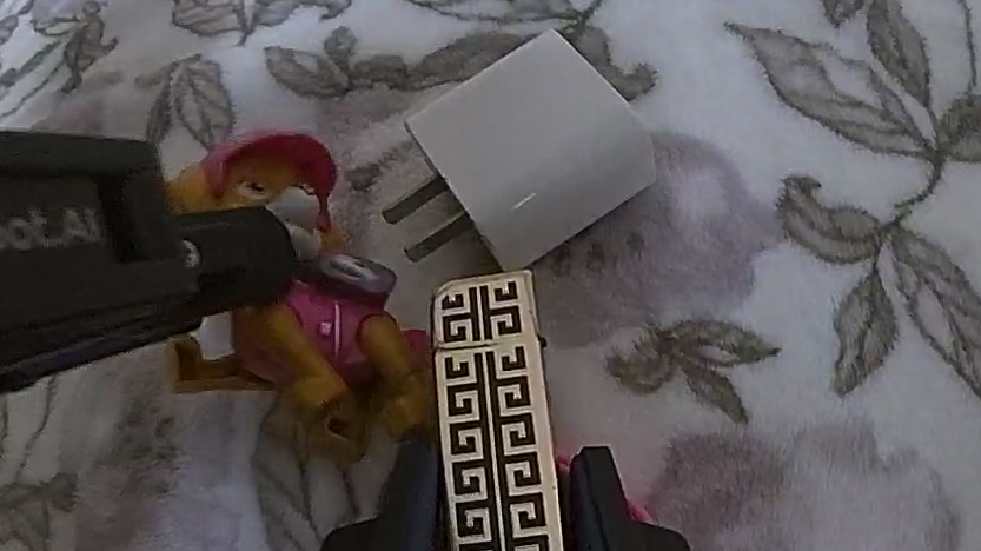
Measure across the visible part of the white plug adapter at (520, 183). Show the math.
True span ≈ 4.3 cm
Opposite edges: (454, 86), (560, 242)
Apparent span = √((560 - 454)² + (242 - 86)²) = 189 px
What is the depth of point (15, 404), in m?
0.186
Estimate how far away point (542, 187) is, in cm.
14.7
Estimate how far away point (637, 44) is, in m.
0.186
